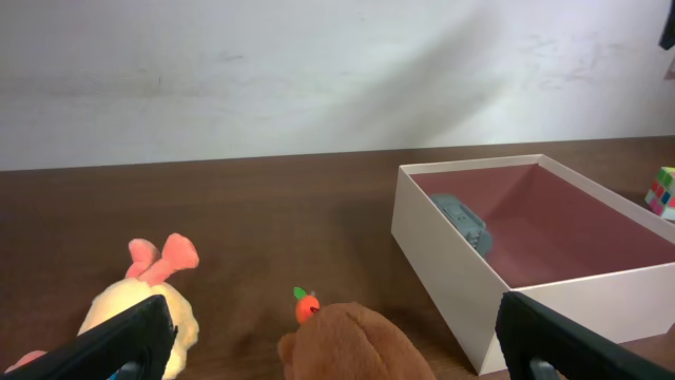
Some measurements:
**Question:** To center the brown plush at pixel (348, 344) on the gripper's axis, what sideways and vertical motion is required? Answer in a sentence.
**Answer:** Adjust 0.6 centimeters to the right and 8.7 centimeters down.

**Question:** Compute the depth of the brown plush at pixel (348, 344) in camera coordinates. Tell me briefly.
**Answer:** About 18.8 centimeters.

